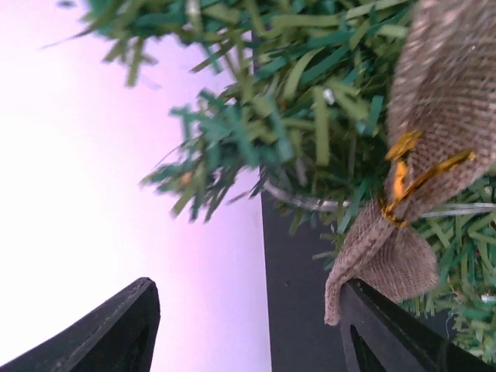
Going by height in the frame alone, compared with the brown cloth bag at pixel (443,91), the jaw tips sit lower.
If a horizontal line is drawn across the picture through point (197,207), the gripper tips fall below it.
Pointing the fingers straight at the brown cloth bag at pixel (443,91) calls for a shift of 43 millimeters right and 62 millimeters up.
